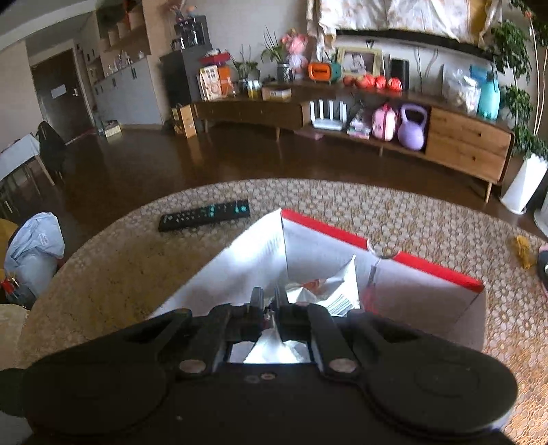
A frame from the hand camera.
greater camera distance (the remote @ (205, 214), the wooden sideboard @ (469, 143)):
the wooden sideboard
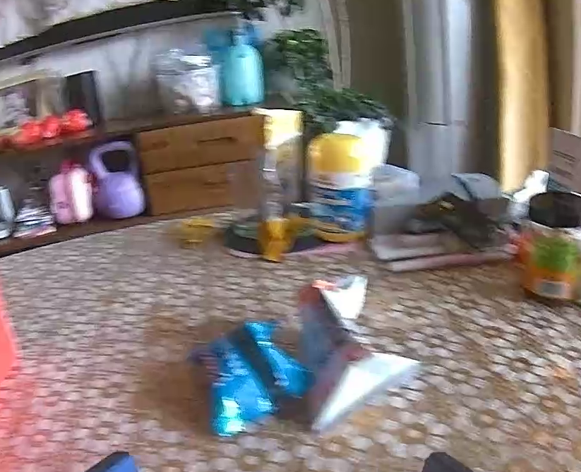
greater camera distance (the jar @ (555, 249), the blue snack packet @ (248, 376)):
the jar
